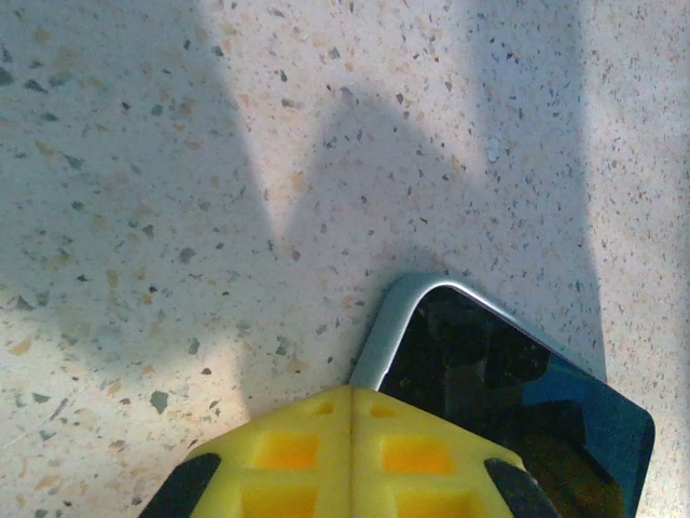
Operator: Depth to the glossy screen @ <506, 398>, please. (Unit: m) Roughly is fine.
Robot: ~0.12 m
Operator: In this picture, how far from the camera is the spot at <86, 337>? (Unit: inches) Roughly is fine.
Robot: ~3 in
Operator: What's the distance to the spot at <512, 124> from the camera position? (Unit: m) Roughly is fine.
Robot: ~0.14 m
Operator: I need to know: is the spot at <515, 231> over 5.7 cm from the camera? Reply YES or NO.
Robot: YES
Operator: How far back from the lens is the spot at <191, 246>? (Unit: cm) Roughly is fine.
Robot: ~8 cm
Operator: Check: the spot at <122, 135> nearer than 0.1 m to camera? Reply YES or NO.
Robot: YES
